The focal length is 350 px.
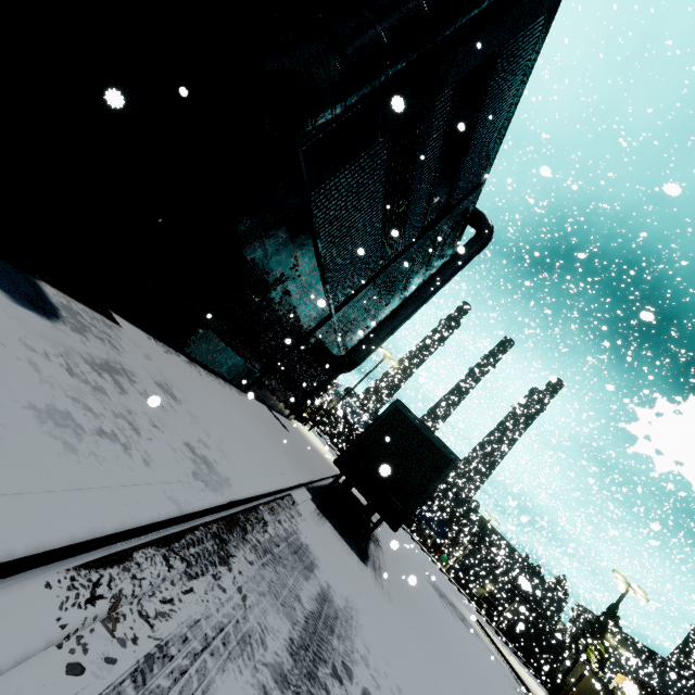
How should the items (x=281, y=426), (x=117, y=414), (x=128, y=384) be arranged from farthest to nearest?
(x=281, y=426)
(x=128, y=384)
(x=117, y=414)

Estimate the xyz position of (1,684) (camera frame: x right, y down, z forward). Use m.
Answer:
(-1.54, 1.50, 1.54)

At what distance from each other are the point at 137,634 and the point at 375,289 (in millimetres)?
15843

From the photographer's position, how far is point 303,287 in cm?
1184

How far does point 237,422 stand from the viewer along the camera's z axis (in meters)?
8.44

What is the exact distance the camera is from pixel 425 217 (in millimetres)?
15250

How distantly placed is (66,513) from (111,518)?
1.10ft

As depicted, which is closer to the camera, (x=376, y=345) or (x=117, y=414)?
(x=117, y=414)

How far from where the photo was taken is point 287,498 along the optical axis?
25.4 feet

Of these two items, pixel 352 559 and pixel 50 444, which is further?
pixel 352 559

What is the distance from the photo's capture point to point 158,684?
84.4 inches

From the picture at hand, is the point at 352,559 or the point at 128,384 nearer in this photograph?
the point at 128,384

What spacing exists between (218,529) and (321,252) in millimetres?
8277

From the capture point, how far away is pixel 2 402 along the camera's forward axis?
7.97 ft

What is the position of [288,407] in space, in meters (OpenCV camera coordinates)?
(-3.55, 3.62, 20.86)

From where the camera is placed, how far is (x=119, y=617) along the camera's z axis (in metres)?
2.26

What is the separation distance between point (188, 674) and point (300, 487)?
7.76 m

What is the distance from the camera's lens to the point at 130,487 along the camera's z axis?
2863 millimetres

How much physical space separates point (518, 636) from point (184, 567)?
50.4 meters

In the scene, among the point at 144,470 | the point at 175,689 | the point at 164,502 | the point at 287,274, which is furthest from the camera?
the point at 287,274

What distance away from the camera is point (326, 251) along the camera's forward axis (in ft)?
36.9

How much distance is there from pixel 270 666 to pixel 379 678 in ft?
8.97

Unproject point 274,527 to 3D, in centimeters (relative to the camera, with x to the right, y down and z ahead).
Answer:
(-125, 306, 591)
